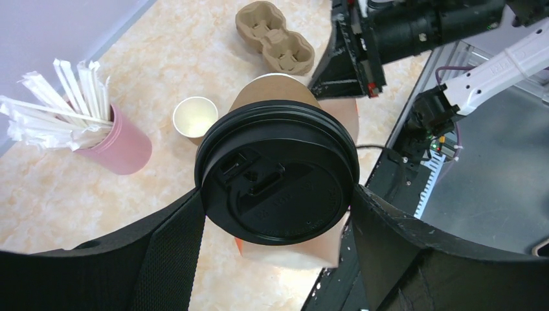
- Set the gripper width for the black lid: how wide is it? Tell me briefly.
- Close to 8.2cm.
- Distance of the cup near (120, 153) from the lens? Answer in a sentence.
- It's about 51.9cm away.
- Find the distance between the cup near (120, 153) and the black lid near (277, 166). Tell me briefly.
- 48.7cm or so.
